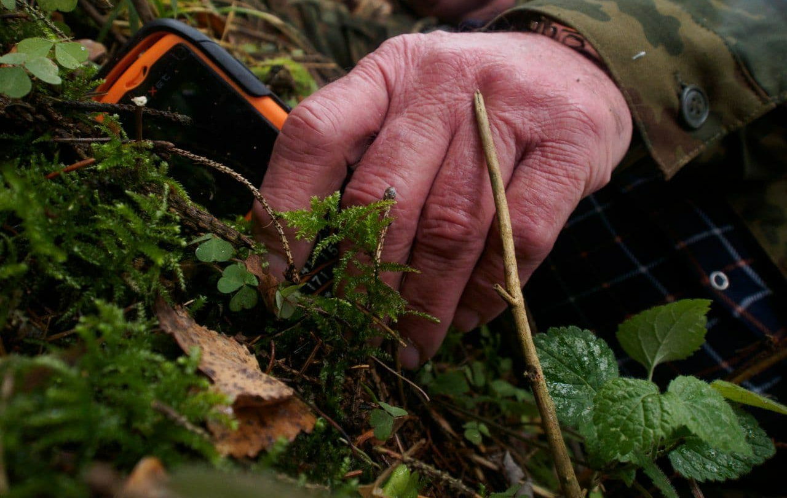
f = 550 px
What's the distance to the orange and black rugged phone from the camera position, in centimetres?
25.5 cm.
